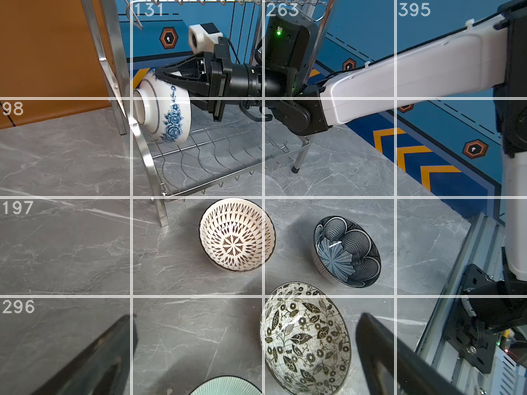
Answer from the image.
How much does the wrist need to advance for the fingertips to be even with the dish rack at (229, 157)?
About 42.1 cm
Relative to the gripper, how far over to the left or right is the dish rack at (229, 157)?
Left by 4.2 cm
